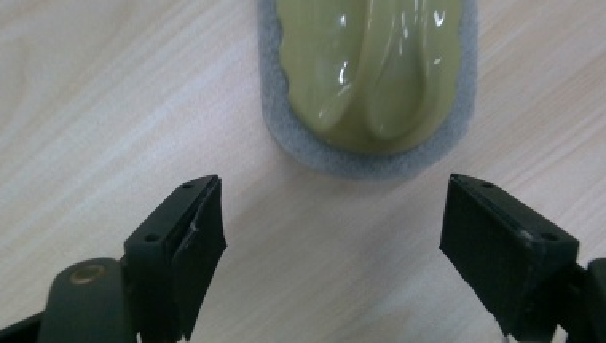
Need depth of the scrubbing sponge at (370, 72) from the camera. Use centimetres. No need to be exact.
around 10 centimeters
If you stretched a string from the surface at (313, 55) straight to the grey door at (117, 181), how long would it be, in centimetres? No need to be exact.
not in the image
